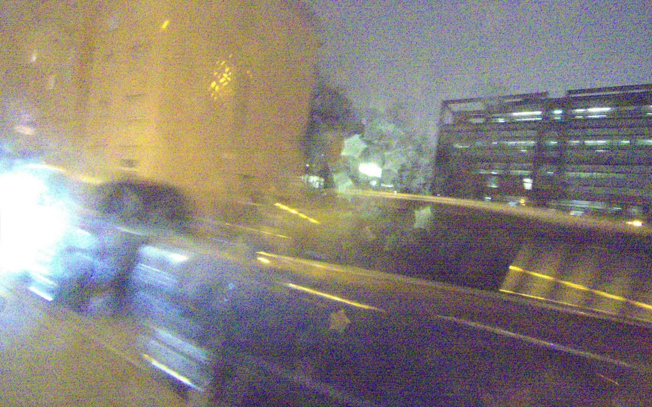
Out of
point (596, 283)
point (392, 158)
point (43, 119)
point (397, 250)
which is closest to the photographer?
point (596, 283)

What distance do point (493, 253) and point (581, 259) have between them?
0.38 meters

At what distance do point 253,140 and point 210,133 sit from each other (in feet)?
11.1

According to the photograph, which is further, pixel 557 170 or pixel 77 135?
pixel 557 170

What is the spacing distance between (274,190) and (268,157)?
244cm

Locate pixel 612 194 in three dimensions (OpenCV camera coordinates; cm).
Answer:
(2961, -184, 3482)

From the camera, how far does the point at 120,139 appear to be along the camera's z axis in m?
19.5

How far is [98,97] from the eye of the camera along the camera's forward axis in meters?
21.4

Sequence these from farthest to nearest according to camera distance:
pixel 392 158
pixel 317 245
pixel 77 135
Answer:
pixel 392 158 > pixel 77 135 > pixel 317 245

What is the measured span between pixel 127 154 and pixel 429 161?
28.1 meters

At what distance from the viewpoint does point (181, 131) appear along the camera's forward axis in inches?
726

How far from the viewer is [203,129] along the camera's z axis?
19.5 m

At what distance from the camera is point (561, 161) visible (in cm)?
3766

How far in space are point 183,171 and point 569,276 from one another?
64.9 feet

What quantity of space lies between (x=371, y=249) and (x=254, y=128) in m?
22.2

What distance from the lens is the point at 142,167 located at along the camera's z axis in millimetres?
17956

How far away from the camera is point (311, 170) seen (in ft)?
119

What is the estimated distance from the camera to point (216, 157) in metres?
20.5

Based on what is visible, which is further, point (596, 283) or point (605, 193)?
point (605, 193)

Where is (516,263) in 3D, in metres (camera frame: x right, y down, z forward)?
(0.92, 0.24, 1.62)

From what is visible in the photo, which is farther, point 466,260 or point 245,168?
point 245,168

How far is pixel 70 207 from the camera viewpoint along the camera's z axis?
12.9 feet

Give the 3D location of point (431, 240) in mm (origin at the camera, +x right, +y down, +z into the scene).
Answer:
(567, 150, 1834)
